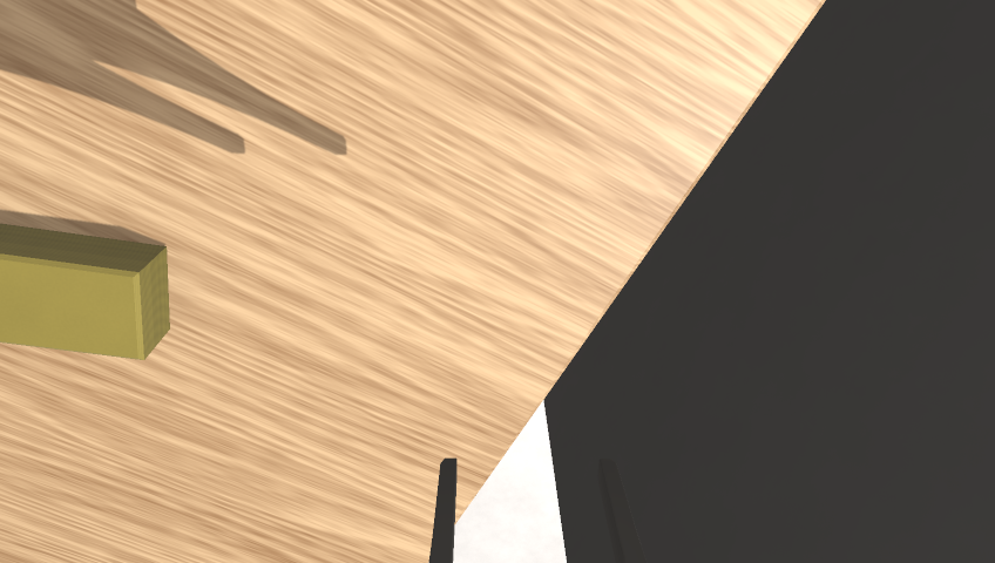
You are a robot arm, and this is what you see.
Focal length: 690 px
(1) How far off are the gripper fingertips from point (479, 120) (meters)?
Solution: Approximately 0.116 m
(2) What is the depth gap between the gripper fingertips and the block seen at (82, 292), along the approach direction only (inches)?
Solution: Approximately 3.3 in
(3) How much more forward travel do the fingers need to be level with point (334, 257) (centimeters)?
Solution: Approximately 10.8 cm
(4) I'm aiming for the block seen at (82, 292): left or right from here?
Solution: Left
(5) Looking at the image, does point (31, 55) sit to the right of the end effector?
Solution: No
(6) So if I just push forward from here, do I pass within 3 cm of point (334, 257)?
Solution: No
